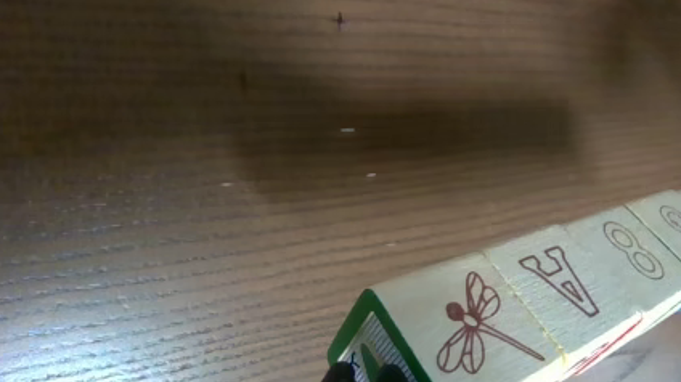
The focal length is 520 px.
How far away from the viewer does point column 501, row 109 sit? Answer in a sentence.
I'd say 20.8 centimetres.

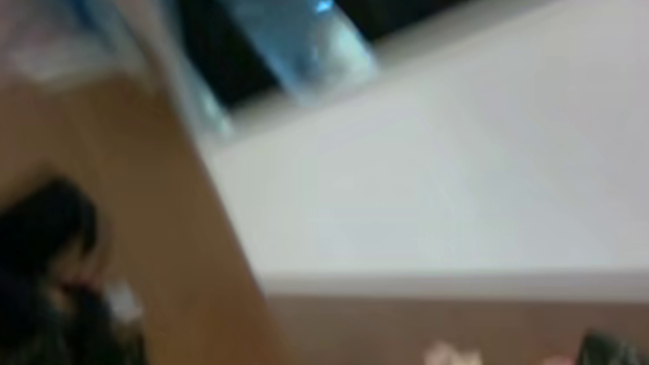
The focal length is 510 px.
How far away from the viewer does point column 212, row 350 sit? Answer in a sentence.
I'd say 88.3 centimetres.

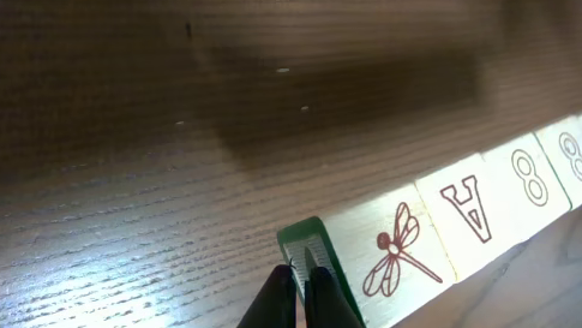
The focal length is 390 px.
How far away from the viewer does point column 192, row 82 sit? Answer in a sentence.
I'd say 13.3 centimetres.

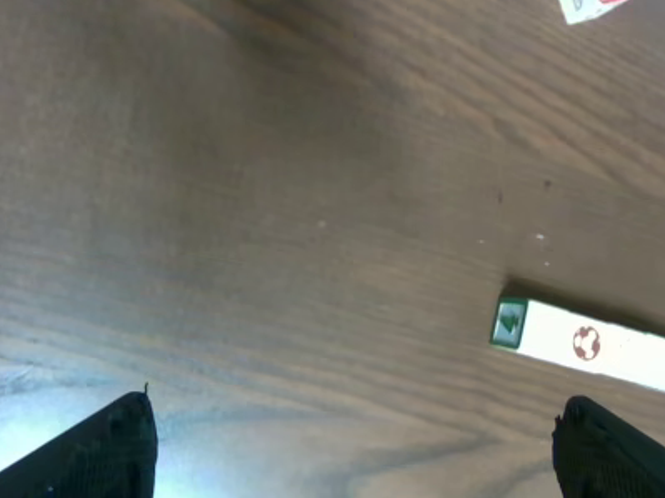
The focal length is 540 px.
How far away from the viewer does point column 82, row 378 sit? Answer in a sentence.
I'd say 25.5 centimetres.

